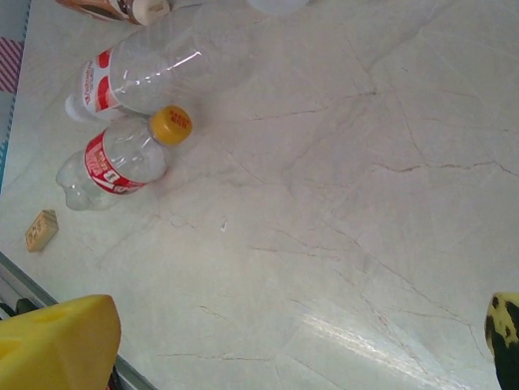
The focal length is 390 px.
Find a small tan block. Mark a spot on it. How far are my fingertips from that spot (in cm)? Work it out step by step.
Where the fingertips would meet: at (301, 314), depth ~ 9.3 cm
Small tan block: at (42, 230), depth ~ 48.6 cm
Forward = object depth - fingertip depth = 48.6 - 9.3 = 39.3 cm
Right of the fingertips ~ -31.8 cm
Down from the fingertips ~ 4.5 cm
Distance = sqrt(forward**2 + right**2 + down**2) = sqrt(39.3**2 + (-31.8)**2 + 4.5**2) = 50.8 cm
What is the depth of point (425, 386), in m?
0.215
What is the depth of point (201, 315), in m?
0.325
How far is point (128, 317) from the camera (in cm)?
38.7
